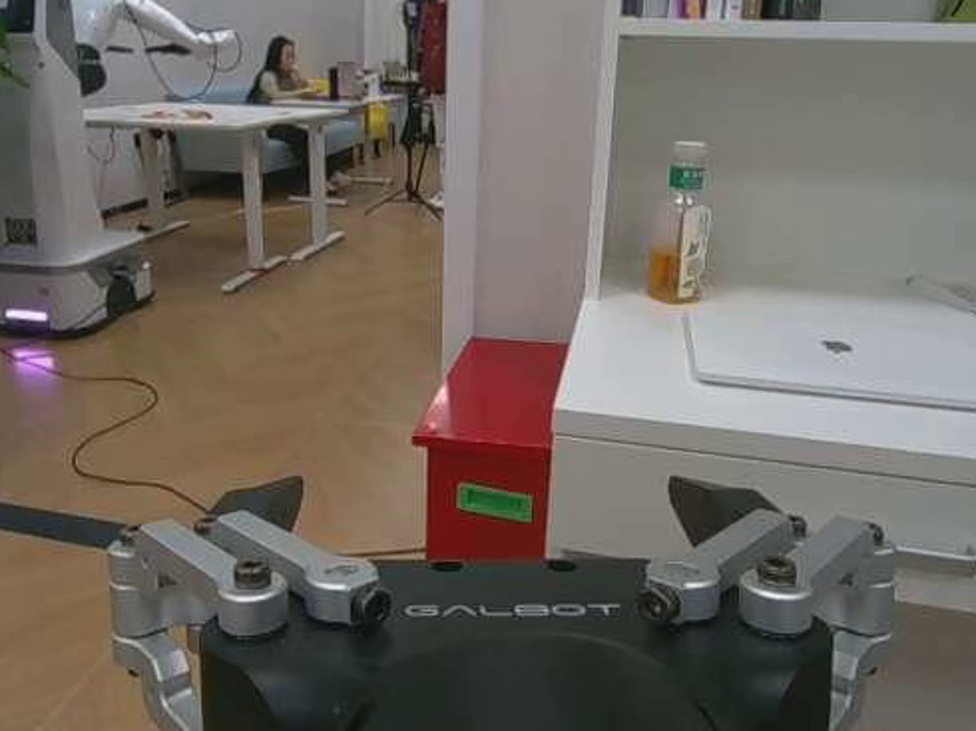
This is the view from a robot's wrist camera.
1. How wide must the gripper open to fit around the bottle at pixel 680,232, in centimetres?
6.5cm
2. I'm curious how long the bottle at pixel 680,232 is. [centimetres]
19.7cm
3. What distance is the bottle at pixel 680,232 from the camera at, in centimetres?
96.7cm
